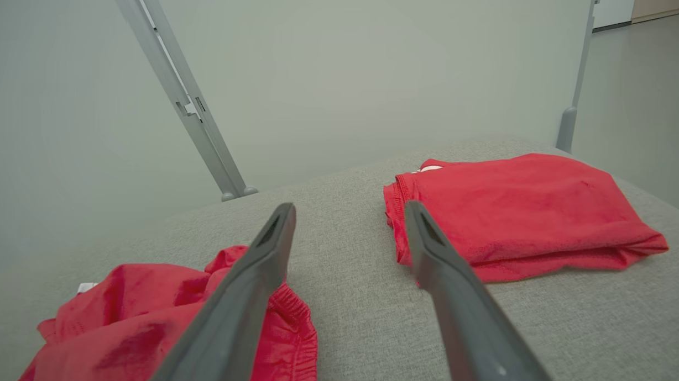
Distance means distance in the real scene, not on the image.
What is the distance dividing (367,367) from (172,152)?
723 millimetres

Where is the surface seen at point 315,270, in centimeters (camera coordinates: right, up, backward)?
(-2.4, -8.2, -27.6)

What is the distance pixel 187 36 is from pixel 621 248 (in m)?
0.77

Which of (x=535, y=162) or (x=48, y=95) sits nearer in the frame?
(x=535, y=162)

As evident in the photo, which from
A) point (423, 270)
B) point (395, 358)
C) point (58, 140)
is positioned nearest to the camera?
point (423, 270)

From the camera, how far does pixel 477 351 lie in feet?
0.19

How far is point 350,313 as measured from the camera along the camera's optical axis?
0.23m

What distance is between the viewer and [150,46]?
58.1 centimetres

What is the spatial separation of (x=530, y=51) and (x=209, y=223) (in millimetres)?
821

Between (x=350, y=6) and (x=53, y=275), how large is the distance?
2.364 feet

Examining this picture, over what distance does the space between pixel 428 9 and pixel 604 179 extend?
20.66 inches

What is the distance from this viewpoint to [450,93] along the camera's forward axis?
697 mm

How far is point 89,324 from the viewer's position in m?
0.21

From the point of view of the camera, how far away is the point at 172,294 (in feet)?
0.71

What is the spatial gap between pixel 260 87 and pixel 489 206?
1.885 ft

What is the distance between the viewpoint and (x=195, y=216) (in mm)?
447

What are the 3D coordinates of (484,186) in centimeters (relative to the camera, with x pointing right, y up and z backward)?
(14.8, 0.4, -27.7)

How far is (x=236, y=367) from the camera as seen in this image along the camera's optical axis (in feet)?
0.20

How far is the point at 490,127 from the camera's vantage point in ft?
2.48

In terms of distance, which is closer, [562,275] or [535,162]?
[562,275]

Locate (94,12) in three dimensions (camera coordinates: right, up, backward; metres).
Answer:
(-0.511, 0.372, -0.533)

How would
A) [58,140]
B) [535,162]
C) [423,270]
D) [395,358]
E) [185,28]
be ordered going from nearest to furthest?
[423,270] < [395,358] < [535,162] < [185,28] < [58,140]
